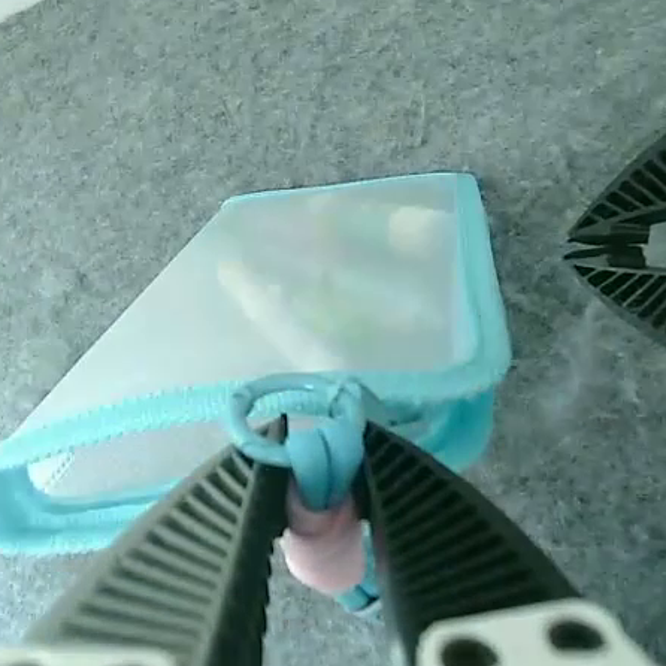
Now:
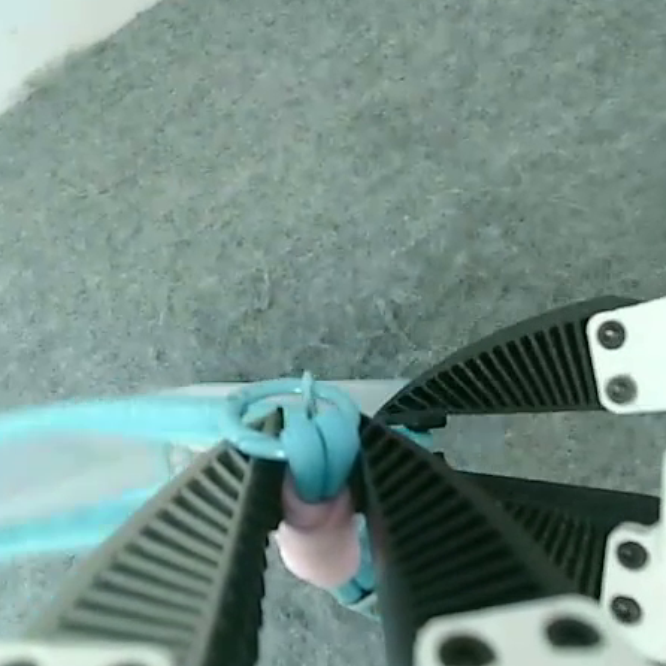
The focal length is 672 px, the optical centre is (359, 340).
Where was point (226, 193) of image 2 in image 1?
[388, 14]
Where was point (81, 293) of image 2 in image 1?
[220, 115]
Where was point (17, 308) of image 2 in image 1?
[154, 126]
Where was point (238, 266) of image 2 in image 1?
[392, 97]
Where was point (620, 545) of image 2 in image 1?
moved
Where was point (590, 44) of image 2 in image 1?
out of view
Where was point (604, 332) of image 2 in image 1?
moved
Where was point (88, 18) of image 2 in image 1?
out of view
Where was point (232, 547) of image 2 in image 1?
on the gripper
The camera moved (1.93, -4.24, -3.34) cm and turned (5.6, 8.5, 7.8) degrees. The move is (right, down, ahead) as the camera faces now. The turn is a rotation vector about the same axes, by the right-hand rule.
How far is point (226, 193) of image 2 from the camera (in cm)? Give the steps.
Match in image 1: (388, 14)
Lens distortion: small
With the camera's turn undone = (388, 14) rotated by (-5.6, -8.5, -7.8) degrees = (250, 95)
Disparity in y = 95 − 193 = -98 px
Pixels from centre = 95 − 340 = -245 px
Depth = (focal length × move down − pixels from centre × move ahead) ÷ disparity = (672 × (-4.24) − (-245) × (-3.34)) ÷ (-98) = (-2849.28 − 818.3) ÷ (-98) = -3667.58 ÷ (-98) = 37.4 cm
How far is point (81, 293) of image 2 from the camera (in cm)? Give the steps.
Match in image 1: (220, 115)
Lens distortion: small
With the camera's turn undone = (220, 115) rotated by (-5.6, -8.5, -7.8) degrees = (91, 205)
Disparity in y = 205 − 293 = -88 px
Pixels from centre = 205 − 340 = -135 px
Depth = (focal length × move down − pixels from centre × move ahead) ÷ disparity = (672 × (-4.24) − (-135) × (-3.34)) ÷ (-88) = (-2849.28 − 450.9) ÷ (-88) = -3300.18 ÷ (-88) = 37.5 cm
